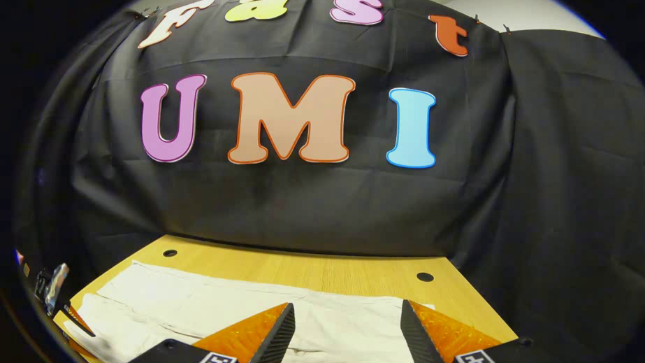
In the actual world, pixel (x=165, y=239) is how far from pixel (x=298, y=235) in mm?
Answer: approximately 604 millimeters
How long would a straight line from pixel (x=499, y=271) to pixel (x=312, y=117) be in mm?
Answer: approximately 926 millimeters
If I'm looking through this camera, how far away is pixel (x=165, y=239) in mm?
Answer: approximately 769 millimeters
